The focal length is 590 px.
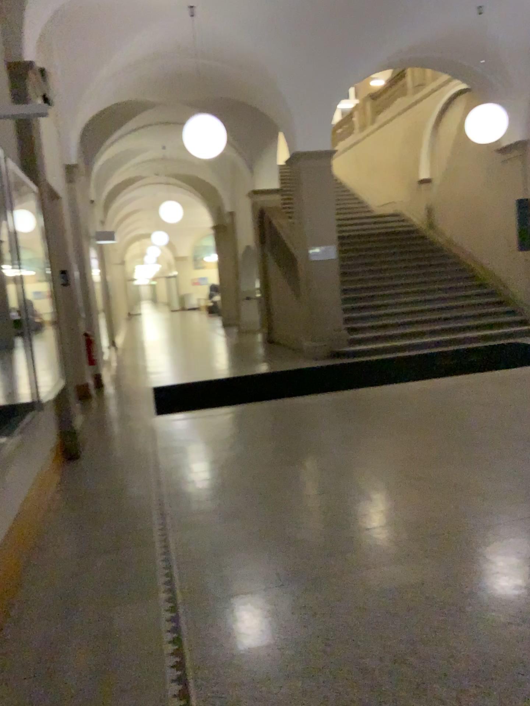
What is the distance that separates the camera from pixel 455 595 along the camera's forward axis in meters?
2.46

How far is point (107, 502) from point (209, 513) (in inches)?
30.6

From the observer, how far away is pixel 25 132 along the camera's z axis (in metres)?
4.71

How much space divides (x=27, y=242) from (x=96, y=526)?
176cm

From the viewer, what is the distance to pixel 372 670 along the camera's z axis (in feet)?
6.70

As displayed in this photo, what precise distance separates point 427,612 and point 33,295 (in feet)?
8.98

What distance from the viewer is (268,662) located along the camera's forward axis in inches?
84.1

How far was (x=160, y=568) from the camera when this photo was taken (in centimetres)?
290

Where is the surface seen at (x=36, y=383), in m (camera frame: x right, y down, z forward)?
(-1.39, 0.23, 3.60)

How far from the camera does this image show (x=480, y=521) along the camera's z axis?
10.3ft

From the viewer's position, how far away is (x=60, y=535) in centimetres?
341

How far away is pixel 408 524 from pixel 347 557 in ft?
1.61

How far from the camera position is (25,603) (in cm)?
267

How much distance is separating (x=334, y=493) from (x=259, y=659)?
165cm

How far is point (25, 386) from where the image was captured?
3303mm

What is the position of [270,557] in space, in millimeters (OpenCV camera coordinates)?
(33, 1048, 2922)

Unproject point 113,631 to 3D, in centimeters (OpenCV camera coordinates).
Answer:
(-61, 117, 241)

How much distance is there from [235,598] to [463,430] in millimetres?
2908
